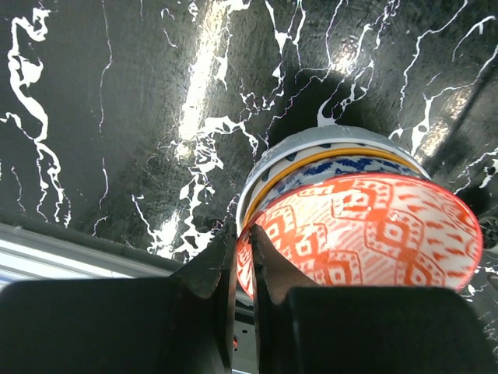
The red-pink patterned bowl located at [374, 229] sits 6.5 in from the camera.
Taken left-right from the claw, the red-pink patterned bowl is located 2.8 in to the right.
